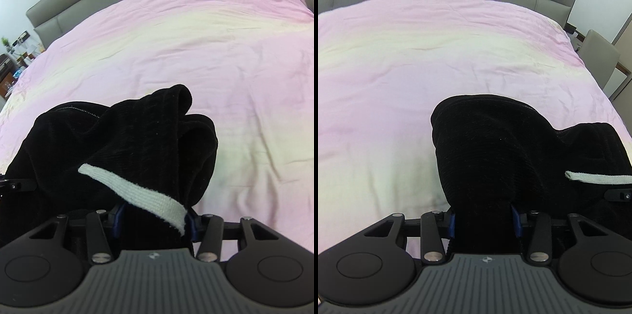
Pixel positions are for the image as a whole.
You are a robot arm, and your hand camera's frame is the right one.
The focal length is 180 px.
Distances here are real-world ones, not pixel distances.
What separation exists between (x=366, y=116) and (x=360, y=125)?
0.024m

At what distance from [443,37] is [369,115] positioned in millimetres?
372

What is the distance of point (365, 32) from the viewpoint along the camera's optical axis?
407 millimetres

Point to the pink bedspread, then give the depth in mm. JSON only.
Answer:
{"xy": [377, 84], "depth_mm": 338}

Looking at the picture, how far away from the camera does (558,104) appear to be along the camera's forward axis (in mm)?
457

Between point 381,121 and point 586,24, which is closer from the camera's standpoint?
point 381,121

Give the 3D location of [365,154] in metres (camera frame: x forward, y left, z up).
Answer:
(0.251, 0.179, 0.005)

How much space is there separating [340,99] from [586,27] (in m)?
1.770

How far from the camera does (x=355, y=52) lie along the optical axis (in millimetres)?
376

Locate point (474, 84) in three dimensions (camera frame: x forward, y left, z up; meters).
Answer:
(0.402, 0.002, 0.173)

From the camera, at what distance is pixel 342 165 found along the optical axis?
0.229m

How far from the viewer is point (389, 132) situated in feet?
0.931

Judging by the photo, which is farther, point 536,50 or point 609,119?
point 536,50

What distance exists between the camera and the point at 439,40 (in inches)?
18.27

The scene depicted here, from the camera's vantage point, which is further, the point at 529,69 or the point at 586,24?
the point at 586,24

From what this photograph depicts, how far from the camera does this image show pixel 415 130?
0.299 m

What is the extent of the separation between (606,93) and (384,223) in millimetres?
1829

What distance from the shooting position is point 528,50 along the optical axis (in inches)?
22.71
